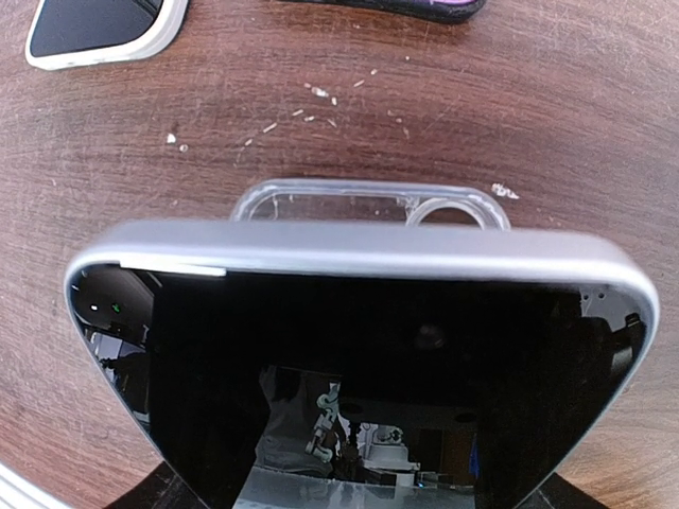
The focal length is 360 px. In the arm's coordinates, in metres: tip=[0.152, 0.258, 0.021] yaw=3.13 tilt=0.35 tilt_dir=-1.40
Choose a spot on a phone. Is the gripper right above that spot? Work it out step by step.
Phone: at (74, 32)
Where the gripper would land: (350, 444)
Gap right in the picture ≈ -0.099 m
Gap up in the picture ≈ 0.138 m
Picture right, in the arm's axes = (cos(yaw), sin(yaw)) = (cos(3.13), sin(3.13)) = (-1.000, 0.012)
Picture up, in the arm's axes = (-sin(yaw), cos(yaw)) = (-0.012, -1.000)
Move = gap right · picture right + gap up · picture up = -0.099 · (-1.000, 0.012) + 0.138 · (-0.012, -1.000) = (0.097, -0.139) m
New position = tip + move = (0.152, 0.258) + (0.097, -0.139) = (0.249, 0.119) m
Length of the move = √(0.097² + (-0.139)²) = 0.169 m
Lined up (within 0.02 m)? 0.169 ≥ 0.02, so no
